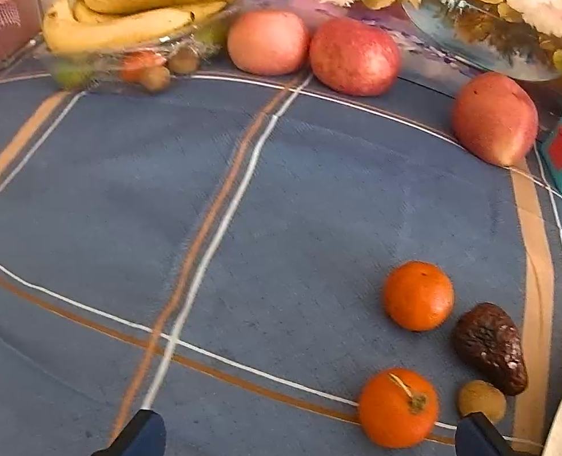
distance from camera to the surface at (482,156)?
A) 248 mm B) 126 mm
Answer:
A
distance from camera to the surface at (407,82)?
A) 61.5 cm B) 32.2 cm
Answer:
B
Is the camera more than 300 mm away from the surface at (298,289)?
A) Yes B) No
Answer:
B
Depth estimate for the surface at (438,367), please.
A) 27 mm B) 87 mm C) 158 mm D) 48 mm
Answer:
C
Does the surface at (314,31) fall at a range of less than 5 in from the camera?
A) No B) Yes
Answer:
A
